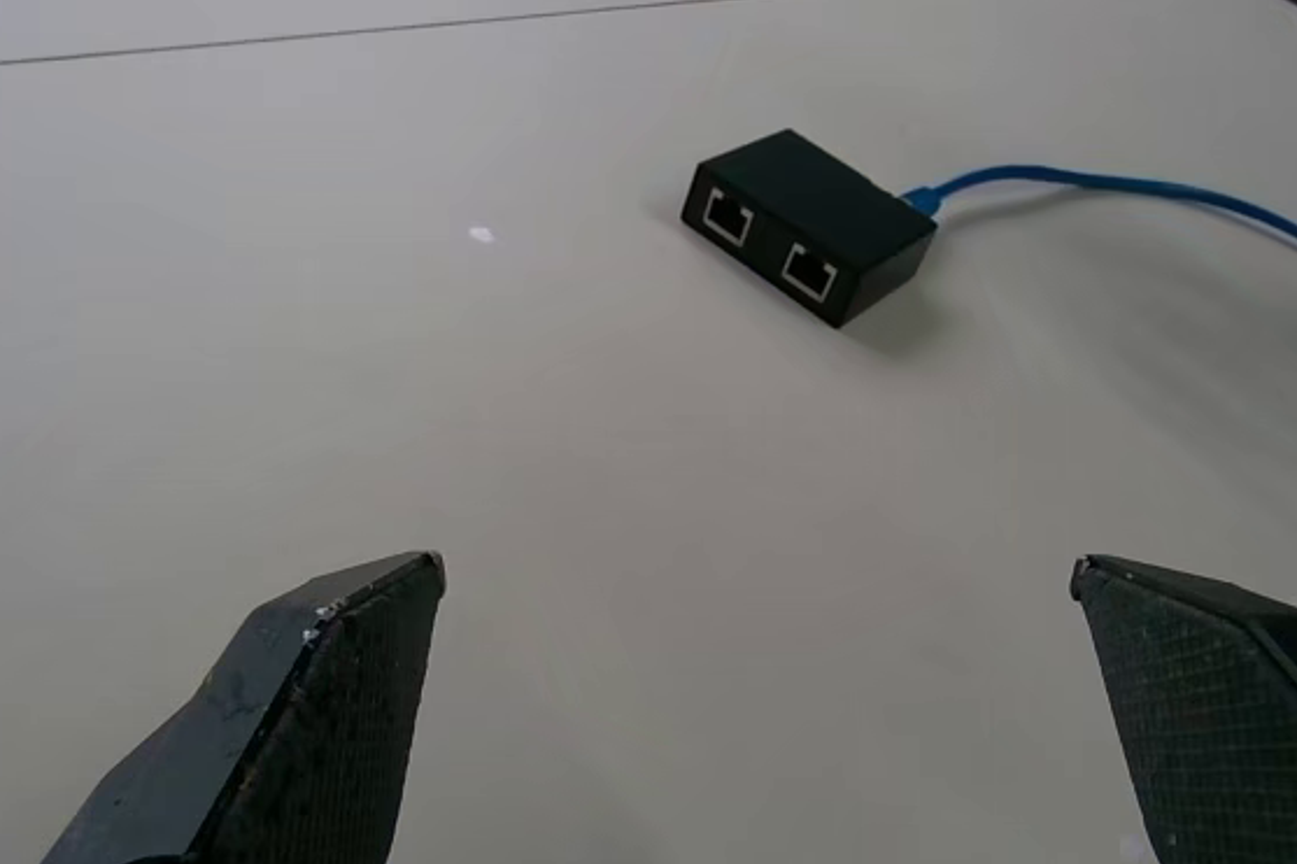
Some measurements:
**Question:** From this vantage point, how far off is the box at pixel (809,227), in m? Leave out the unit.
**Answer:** 0.24

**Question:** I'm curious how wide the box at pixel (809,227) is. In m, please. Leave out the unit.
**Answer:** 0.06

